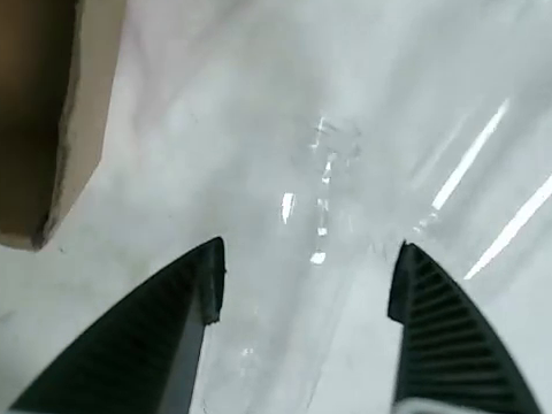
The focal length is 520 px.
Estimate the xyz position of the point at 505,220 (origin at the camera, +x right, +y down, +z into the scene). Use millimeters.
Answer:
(83, 5, 188)

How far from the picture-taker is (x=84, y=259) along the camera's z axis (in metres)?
0.200

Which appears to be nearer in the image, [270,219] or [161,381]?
[161,381]

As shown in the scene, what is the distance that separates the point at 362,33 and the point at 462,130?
0.047 meters

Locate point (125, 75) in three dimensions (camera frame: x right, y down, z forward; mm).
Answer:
(-49, -43, 170)

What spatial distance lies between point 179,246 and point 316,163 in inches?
2.39

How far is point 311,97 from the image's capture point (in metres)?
0.172

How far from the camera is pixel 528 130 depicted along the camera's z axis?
174 mm

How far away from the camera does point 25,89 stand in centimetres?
17.1

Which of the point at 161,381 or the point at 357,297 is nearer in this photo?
the point at 161,381

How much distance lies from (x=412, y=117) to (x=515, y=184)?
0.146 ft

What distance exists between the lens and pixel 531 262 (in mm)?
195

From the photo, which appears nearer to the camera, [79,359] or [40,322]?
[79,359]

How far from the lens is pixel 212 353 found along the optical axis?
0.706ft

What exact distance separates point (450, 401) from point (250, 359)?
0.465ft

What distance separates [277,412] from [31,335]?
4.29 inches

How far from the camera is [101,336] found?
0.100 meters

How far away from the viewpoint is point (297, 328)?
0.687ft

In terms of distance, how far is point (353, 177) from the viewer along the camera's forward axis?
0.603 ft

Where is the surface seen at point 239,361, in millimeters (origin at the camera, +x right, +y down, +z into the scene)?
(-15, 65, 217)

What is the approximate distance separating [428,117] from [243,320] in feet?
0.344
